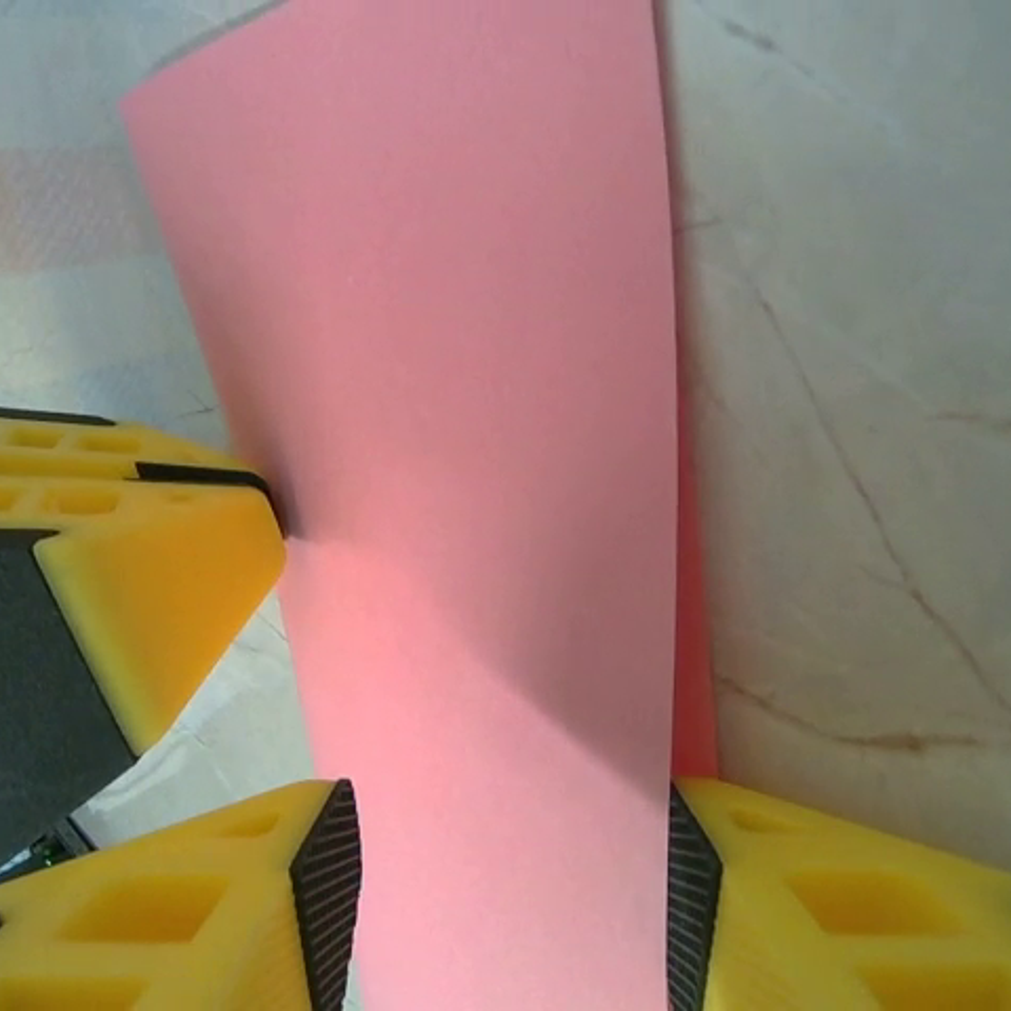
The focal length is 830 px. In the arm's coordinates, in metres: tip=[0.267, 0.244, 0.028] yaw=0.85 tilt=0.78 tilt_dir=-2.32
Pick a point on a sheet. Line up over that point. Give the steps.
Sheet: pixel (460, 422)
Going straight down, the gripper lands at: (601, 742)
Error right in the image ≈ -0.023 m
Error up in the image ≈ 0.037 m
Image right, in the arm's axes = (cos(yaw), sin(yaw)) = (cos(0.85), sin(0.85)) = (0.660, 0.751)
Image up, in the arm's axes = (-sin(yaw), cos(yaw)) = (-0.751, 0.660)
Move = error right × image right + error up × image up = -0.023 × (0.660, 0.751) + 0.037 × (-0.751, 0.660) = (-0.043, 0.007) m
Goal = tip + move = (0.267, 0.244) + (-0.043, 0.007) = (0.224, 0.251) m
Length of the move = √((-0.043)² + 0.007²) = 0.044 m
Lined up before the move (within 0.02 m)? 0.044 ≥ 0.02, so no
